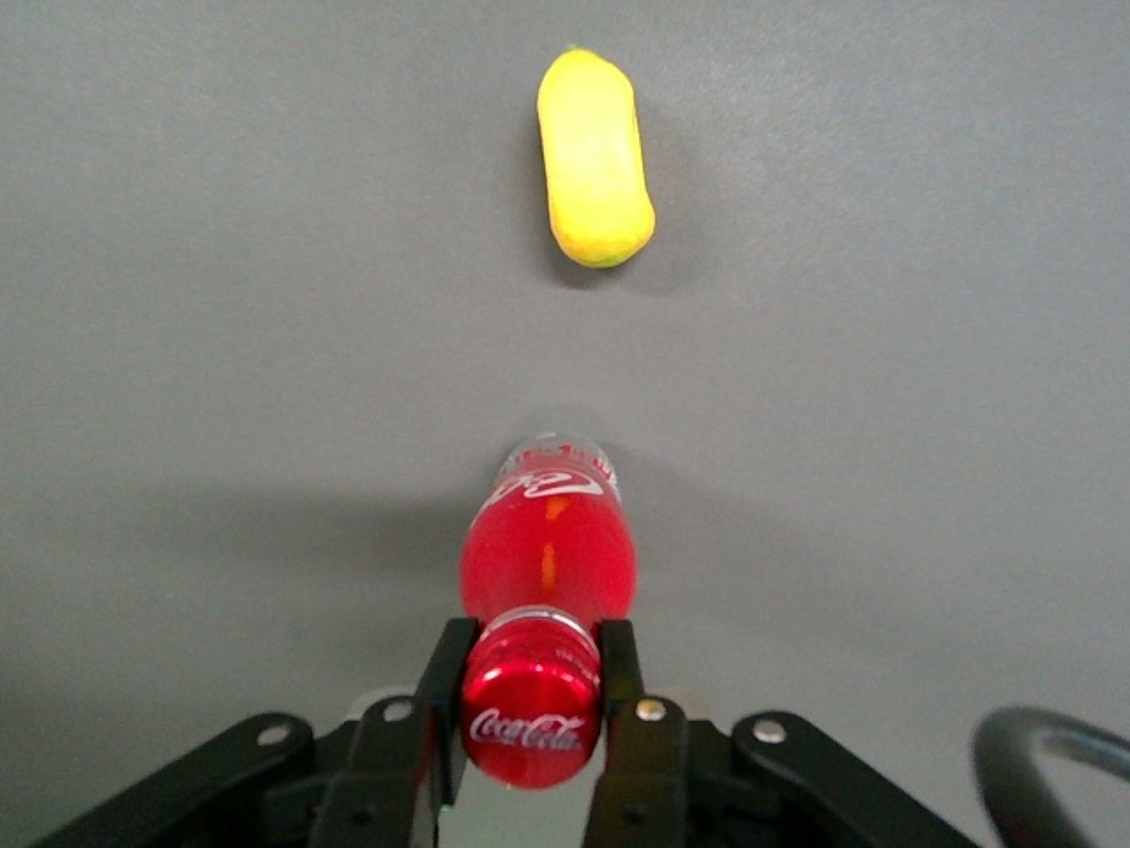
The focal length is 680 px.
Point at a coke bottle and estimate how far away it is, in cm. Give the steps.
Position in the image: (548, 564)
Endpoints: (465, 610), (627, 610)
Apparent span = 627 - 465 = 162 px
Real span ≈ 4.1 cm
Distance from the camera = focal length × real span / apparent span = 680 × 4.1 / 162 = 17.2 cm
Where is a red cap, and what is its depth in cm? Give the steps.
Position in the image: (532, 684)
Endpoints: (530, 606), (530, 787)
Apparent span = 787 - 606 = 181 px
Real span ≈ 3.2 cm
Distance from the camera = focal length × real span / apparent span = 680 × 3.2 / 181 = 12.0 cm
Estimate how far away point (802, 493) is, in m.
0.328
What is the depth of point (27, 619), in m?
0.342
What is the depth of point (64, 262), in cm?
31.2
